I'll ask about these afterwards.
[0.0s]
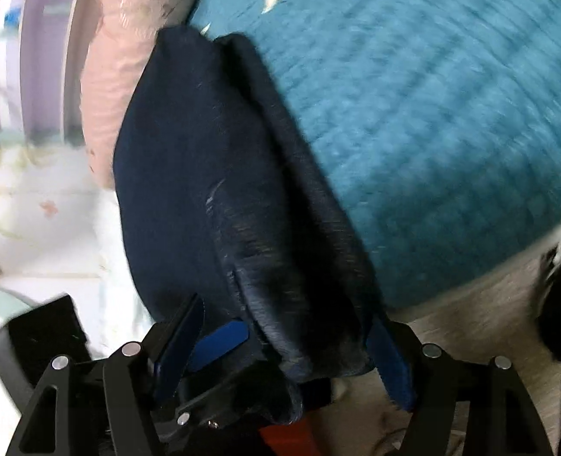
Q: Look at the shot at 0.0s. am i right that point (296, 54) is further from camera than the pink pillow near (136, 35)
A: Nope.
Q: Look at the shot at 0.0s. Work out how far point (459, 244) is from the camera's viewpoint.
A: 0.074 m.
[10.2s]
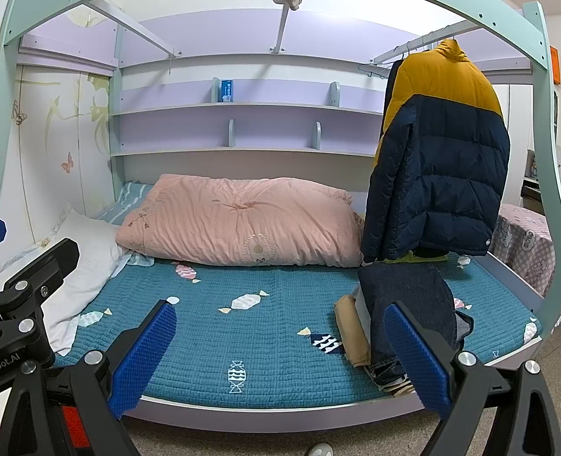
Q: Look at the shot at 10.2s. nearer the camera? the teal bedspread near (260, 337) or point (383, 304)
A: Point (383, 304).
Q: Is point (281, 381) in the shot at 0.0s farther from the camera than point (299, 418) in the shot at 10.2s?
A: Nope.
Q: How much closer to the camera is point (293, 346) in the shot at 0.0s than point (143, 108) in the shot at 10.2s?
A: 1.165 m.
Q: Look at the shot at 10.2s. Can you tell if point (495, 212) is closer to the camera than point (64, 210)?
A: Yep.
